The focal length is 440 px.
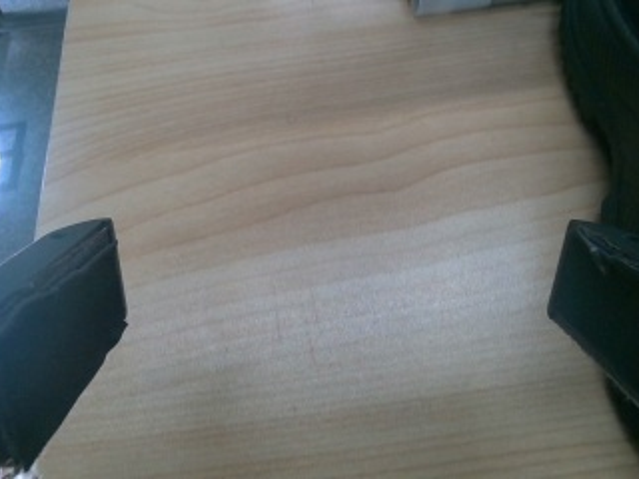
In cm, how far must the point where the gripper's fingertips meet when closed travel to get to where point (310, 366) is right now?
4.6

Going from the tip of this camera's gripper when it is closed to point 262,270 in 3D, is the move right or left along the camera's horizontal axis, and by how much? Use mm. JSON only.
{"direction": "left", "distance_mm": 21}

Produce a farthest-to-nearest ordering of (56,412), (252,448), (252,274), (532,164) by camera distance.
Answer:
(532,164)
(252,274)
(252,448)
(56,412)

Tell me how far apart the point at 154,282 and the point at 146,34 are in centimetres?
12.2

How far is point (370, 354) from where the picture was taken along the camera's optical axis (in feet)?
0.42

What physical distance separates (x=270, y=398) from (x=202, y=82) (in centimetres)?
12.9

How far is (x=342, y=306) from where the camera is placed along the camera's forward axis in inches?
5.36

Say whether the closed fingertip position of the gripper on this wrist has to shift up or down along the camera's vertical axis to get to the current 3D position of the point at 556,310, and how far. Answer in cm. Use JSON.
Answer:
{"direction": "down", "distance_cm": 1.9}

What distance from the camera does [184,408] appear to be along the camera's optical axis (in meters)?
0.12

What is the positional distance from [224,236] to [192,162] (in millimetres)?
34

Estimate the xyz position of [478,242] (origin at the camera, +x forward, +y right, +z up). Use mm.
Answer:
(147, 53, -1)

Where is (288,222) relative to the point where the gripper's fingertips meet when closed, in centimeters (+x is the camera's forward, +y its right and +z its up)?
(4.2, -1.3, 0.1)

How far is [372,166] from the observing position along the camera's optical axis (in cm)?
16.1

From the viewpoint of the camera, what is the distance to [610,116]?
0.15m

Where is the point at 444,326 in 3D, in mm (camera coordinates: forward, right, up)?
(134, 38, -27)

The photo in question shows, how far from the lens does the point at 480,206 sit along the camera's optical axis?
6.05 inches

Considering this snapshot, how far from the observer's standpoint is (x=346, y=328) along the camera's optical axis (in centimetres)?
13.3

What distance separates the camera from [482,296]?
13.8 centimetres

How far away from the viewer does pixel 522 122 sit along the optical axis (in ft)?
0.56

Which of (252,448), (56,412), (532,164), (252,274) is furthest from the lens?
(532,164)

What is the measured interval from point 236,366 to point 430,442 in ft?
0.19

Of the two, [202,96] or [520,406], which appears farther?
[202,96]

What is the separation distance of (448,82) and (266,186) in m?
0.09

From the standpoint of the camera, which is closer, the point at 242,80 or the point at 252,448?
the point at 252,448

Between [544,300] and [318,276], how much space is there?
0.235 ft

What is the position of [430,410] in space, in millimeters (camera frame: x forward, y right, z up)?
(122, 31, -48)

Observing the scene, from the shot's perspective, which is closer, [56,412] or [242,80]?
[56,412]
